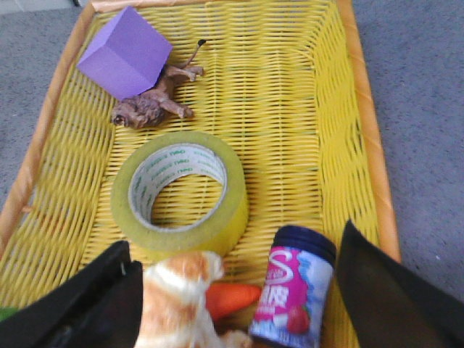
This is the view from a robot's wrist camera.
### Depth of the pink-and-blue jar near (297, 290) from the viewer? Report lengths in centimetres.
24 cm.

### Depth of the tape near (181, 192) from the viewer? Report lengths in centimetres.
35 cm.

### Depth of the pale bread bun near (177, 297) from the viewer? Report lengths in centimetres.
21 cm.

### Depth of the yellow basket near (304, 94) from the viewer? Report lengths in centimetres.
38 cm.

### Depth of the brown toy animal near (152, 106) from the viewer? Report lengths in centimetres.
35 cm.

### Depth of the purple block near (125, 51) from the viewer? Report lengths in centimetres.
34 cm.

